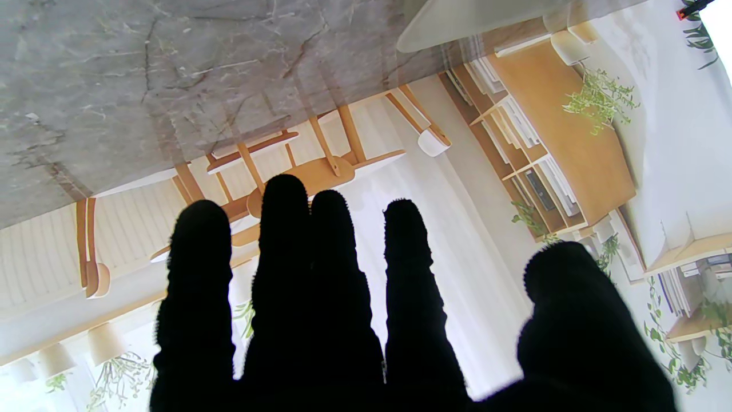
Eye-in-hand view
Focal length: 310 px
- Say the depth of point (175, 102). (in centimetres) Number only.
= 28.4
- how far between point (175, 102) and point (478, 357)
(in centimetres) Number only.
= 49.9
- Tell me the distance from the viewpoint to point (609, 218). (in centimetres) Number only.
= 55.1
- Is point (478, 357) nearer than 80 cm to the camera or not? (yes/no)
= Yes.
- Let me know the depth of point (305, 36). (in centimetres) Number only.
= 26.7
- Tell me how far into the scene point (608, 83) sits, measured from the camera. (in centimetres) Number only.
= 60.8
